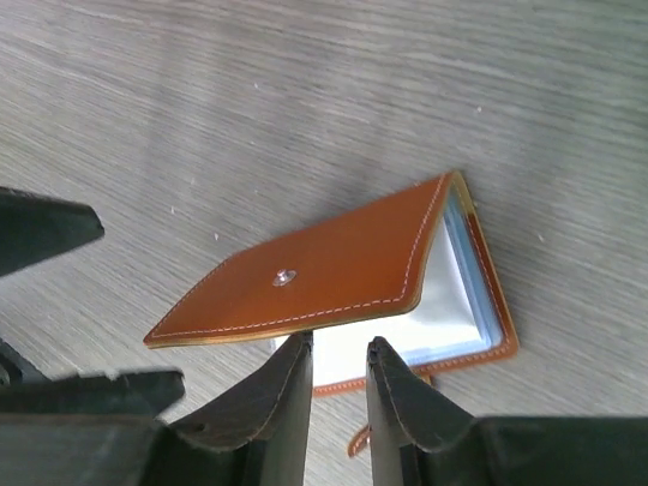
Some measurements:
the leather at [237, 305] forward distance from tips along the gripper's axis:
1.6 centimetres
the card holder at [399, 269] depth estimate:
12.9 centimetres
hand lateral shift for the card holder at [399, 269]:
right: 1.7 centimetres
